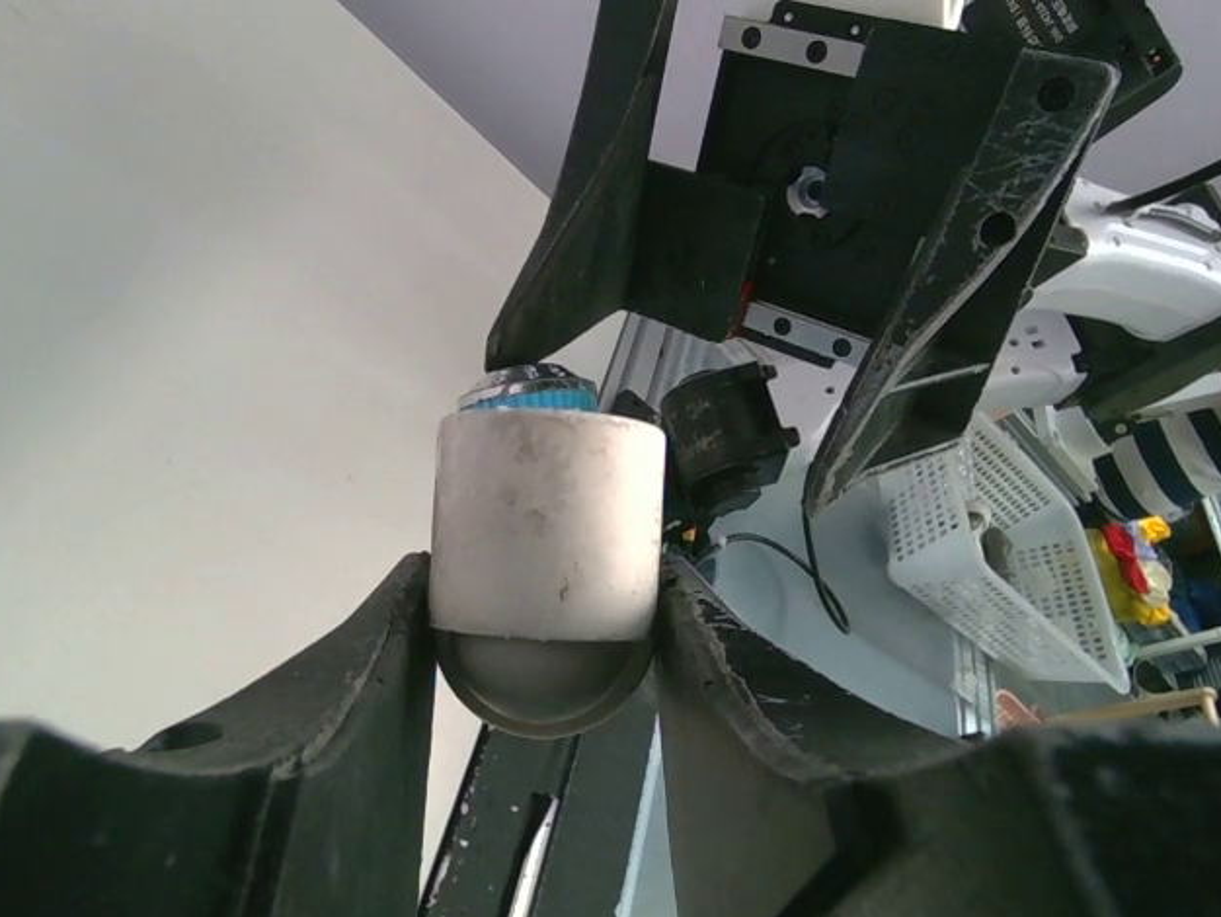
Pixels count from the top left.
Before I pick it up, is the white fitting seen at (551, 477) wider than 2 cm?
Yep.
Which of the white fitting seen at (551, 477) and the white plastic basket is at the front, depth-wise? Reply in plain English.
The white fitting sits closer.
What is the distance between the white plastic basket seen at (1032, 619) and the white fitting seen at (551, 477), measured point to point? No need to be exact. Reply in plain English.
I'd say 89 cm.
